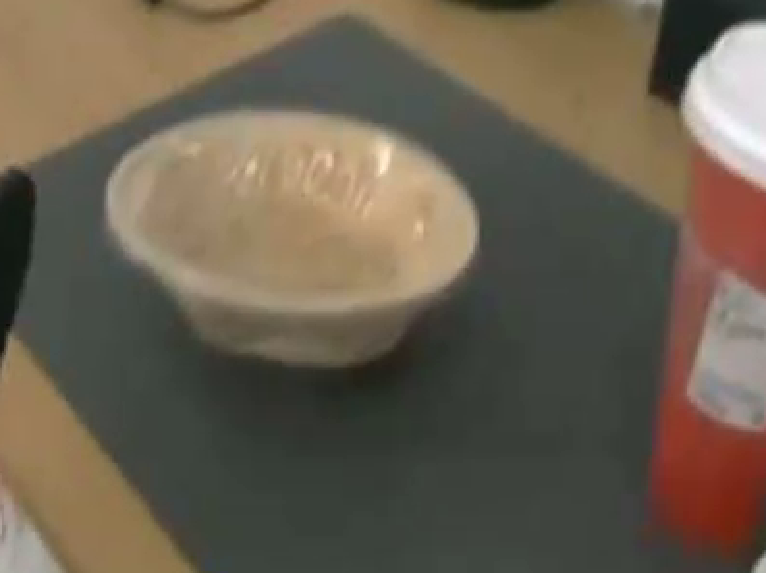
What does the beige bowl at (301, 236) measure lengthwise?
a) 10 cm
b) 83 cm
c) 41 cm
d) 20 cm
d)
